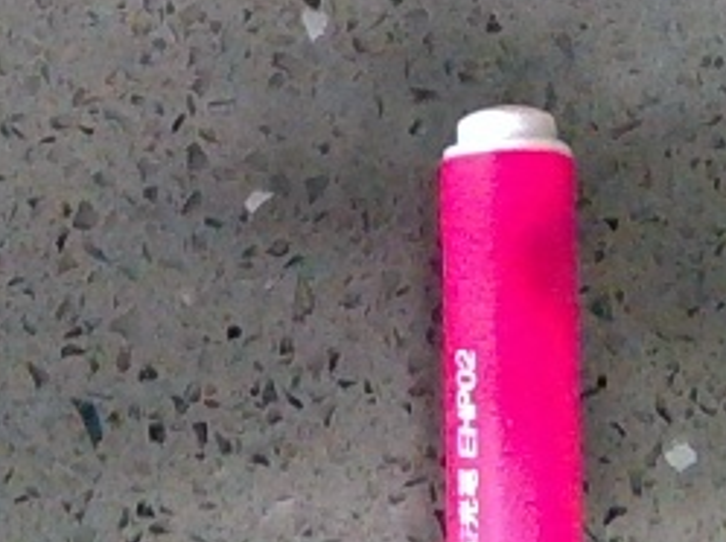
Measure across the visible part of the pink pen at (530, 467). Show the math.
True size ≈ 1.5 cm
Edge pixels: (445, 469), (582, 466)
Size in the image = √((582 - 445)² + (469 - 466)²) = 137 px
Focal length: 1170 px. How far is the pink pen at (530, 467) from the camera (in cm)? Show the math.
Distance = focal length × true size / size in the image = 1170 × 1.5 / 137 = 12.8 cm
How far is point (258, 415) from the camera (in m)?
0.136
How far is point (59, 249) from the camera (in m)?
0.140
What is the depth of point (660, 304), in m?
0.136
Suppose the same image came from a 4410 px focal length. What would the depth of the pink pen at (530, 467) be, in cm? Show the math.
Distance = focal length × true size / size in the image = 4410 × 1.5 / 137 = 48.3 cm
